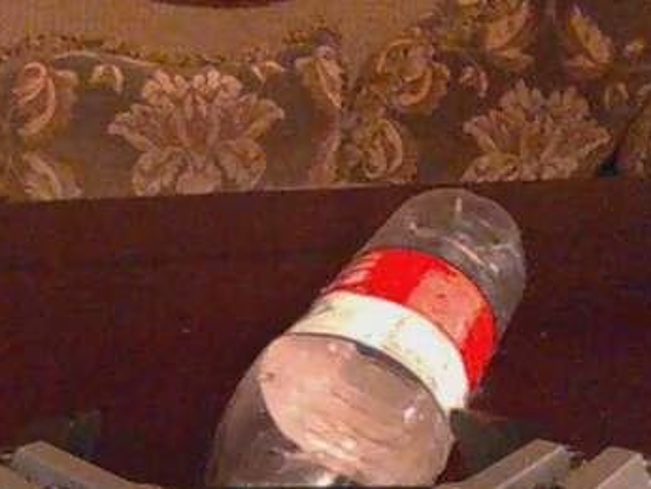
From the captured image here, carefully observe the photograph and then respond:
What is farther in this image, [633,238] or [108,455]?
[633,238]

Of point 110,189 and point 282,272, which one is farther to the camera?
point 110,189

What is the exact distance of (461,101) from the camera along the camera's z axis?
56.15 inches

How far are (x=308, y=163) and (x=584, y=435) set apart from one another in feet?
3.80

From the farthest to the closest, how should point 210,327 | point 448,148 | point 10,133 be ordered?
point 448,148 → point 10,133 → point 210,327

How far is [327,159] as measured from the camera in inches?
56.44

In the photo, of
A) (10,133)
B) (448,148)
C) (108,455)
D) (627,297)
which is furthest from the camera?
(448,148)

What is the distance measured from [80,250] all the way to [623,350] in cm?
26.1

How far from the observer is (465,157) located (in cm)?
144.1

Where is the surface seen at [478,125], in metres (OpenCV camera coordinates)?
(0.283, -0.223, 1.438)

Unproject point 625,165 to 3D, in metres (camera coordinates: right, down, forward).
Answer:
(0.564, -0.150, 1.480)

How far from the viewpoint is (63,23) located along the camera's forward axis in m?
1.35

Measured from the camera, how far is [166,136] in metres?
1.30

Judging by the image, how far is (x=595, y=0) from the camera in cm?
145.2

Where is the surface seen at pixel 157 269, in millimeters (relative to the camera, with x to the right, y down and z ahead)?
(-84, 12, 364)

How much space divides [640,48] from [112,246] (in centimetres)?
136.9

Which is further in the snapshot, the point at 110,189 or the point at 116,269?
the point at 110,189

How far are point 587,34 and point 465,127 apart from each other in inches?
11.56

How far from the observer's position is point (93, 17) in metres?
1.39

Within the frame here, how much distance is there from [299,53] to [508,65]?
394 mm

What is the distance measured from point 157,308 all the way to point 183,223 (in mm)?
81

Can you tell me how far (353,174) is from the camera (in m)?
1.45

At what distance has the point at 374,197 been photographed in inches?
17.57
